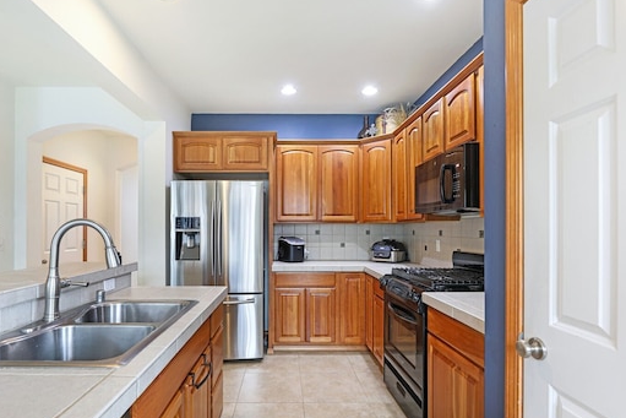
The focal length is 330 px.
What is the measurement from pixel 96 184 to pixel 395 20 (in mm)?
4294

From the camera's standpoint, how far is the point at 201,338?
1442mm

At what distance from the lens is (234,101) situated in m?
3.57

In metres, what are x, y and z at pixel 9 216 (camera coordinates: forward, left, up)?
(2.88, 2.84, -0.07)

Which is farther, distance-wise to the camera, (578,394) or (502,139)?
(502,139)

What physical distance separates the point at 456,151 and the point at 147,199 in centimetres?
264

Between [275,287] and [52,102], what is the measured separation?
2.80 meters

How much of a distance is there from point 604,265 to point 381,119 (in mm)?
3025

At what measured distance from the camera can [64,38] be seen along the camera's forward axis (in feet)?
5.60

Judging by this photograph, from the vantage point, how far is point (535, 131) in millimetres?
1087

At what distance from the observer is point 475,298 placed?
178cm

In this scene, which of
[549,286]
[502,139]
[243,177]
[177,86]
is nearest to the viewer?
[549,286]

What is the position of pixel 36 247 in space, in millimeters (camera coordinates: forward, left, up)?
(3041, 2732, -374)

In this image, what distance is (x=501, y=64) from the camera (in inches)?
51.0

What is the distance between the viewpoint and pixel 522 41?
3.79 ft

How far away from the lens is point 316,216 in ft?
12.0

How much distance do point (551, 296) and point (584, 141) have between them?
0.43 meters

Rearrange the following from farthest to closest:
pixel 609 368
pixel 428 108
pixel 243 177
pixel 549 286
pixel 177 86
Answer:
pixel 243 177, pixel 177 86, pixel 428 108, pixel 549 286, pixel 609 368

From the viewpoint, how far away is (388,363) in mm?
2529

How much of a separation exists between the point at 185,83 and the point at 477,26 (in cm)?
243

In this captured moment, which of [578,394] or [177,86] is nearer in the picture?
[578,394]

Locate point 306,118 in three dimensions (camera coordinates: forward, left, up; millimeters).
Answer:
(4012, 93, 1068)

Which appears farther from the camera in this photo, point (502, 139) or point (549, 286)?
point (502, 139)
